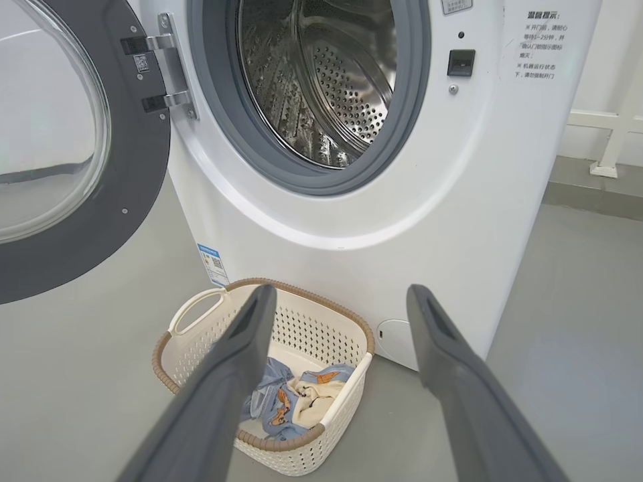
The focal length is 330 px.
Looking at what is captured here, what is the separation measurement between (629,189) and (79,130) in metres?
1.229

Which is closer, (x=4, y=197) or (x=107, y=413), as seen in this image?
(x=4, y=197)

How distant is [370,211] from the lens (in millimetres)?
423

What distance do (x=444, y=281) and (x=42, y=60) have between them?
1.701 ft

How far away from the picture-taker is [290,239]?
51.6cm

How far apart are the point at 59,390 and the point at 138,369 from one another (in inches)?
5.28

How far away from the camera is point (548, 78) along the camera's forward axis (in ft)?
0.794

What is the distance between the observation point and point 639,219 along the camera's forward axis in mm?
849

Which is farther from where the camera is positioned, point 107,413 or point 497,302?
point 107,413

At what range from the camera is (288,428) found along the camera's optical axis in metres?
0.408

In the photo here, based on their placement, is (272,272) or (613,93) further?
(613,93)

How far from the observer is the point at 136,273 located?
32.82 inches

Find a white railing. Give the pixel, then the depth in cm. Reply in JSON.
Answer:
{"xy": [639, 124], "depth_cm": 83.7}

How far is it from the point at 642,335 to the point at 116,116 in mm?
909

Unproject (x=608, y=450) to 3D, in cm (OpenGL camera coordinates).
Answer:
(38.4, -28.1, -41.9)

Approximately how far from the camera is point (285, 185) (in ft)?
1.592

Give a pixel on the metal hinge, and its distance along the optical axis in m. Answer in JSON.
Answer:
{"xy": [170, 67], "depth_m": 0.451}

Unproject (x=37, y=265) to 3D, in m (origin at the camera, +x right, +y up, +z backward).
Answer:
(-0.378, -0.033, -0.438)

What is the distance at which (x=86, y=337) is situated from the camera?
66.7 cm
